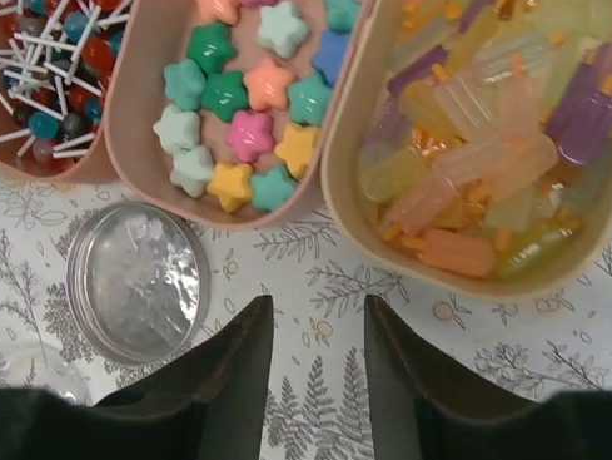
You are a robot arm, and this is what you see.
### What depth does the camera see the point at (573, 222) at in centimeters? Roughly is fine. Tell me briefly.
Looks like 16 cm.

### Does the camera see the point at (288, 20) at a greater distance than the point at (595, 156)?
yes

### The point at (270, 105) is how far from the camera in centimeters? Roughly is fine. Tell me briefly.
Roughly 22 cm.

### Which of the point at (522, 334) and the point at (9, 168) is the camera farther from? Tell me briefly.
The point at (9, 168), by depth.

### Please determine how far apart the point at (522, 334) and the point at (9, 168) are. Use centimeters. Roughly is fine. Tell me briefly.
Around 26 cm, point to point.

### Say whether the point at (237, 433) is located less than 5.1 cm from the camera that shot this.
no

